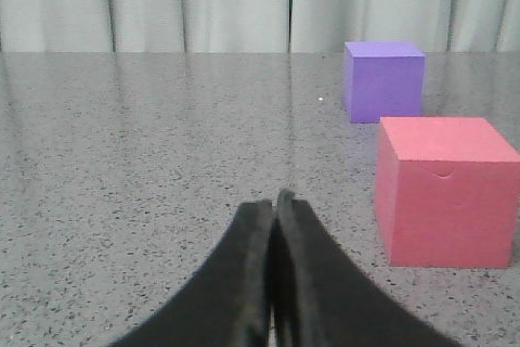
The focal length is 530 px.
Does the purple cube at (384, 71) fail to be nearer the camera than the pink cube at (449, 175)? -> Yes.
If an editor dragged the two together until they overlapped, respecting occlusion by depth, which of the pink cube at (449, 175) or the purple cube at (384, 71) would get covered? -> The purple cube.
